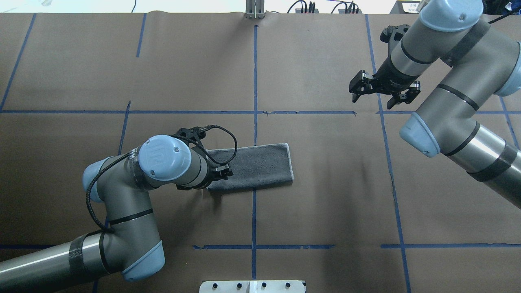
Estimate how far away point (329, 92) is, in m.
0.928
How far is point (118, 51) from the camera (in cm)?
97.6
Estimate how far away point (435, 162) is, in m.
0.847
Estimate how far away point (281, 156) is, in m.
0.840
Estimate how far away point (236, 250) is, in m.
0.755
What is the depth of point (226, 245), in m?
0.759
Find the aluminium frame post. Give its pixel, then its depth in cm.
(255, 9), 99.0 cm
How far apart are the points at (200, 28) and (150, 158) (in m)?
0.702
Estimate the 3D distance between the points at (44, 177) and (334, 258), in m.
0.842
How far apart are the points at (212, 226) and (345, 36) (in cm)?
77.8
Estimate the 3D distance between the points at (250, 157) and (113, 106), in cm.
46.7
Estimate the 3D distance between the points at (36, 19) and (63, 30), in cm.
12.4
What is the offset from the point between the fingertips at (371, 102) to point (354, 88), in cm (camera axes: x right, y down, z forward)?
-6.5, -2.3, -6.5
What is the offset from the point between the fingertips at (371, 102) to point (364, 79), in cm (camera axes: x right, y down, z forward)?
-5.2, -3.6, -9.6
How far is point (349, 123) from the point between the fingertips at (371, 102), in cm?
16.0
